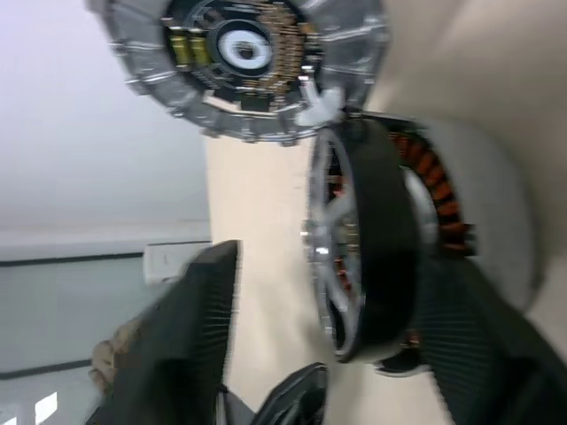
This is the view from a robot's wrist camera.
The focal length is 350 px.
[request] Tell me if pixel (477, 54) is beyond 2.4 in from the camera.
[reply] yep
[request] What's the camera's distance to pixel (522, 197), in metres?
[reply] about 0.099 m
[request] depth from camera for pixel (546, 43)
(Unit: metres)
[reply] about 0.097 m
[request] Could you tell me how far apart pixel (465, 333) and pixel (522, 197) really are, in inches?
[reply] about 2.0 in
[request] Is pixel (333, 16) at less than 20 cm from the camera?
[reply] yep
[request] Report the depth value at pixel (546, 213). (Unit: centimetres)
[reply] about 9.7 cm
